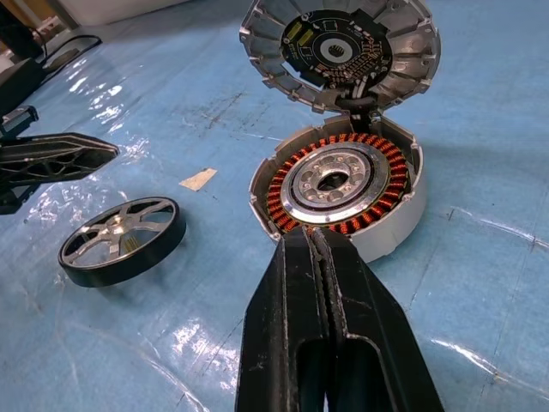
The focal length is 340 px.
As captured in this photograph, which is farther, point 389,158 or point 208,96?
point 208,96

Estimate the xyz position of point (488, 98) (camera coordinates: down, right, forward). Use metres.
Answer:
(-0.070, 0.140, 0.217)

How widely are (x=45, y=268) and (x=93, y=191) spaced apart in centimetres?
8.6

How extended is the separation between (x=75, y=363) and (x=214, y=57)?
37.1cm

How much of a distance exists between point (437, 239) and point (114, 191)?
0.279 m

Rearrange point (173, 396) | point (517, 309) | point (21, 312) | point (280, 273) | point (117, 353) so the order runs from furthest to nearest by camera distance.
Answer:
point (21, 312) > point (117, 353) > point (173, 396) > point (517, 309) > point (280, 273)

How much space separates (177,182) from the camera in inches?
11.19

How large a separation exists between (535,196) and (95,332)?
26.1 cm

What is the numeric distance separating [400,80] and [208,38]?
416 millimetres

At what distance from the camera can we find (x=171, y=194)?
0.277 meters

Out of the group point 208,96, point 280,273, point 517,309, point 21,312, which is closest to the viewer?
point 280,273

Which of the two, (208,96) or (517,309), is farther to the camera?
(208,96)

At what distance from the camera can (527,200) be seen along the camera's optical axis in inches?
6.41

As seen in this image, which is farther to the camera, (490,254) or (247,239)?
(247,239)

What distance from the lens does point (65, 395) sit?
19.4 centimetres

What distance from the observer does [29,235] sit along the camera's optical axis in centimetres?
33.3

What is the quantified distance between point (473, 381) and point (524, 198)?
9.2 cm

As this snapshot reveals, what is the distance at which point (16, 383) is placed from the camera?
21.5 centimetres

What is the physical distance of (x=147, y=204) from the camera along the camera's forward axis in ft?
0.817

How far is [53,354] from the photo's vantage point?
0.217 metres

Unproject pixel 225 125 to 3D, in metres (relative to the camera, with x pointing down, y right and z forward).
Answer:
(-0.074, -0.042, 0.309)

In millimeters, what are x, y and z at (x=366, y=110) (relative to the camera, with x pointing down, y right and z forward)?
(-50, 49, 175)

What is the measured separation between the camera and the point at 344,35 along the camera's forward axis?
0.147 metres
